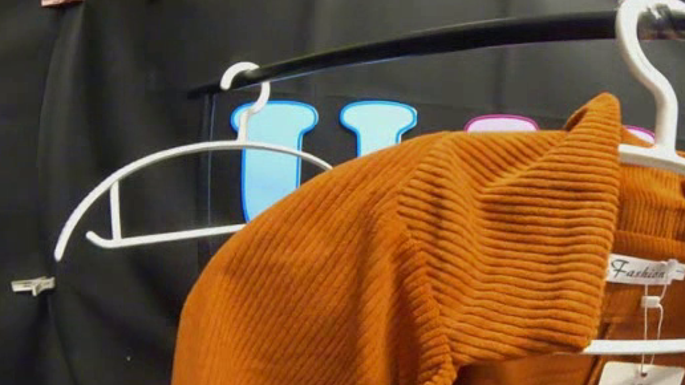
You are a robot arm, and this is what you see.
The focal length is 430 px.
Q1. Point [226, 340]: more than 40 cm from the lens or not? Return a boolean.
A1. false

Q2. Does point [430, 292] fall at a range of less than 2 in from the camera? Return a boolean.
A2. false

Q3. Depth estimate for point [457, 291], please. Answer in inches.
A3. 4.9 in.

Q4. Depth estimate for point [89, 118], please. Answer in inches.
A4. Estimated at 32.3 in.

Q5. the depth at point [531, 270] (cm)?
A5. About 12.1 cm.

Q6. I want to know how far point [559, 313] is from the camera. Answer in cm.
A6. 10.8 cm, roughly.

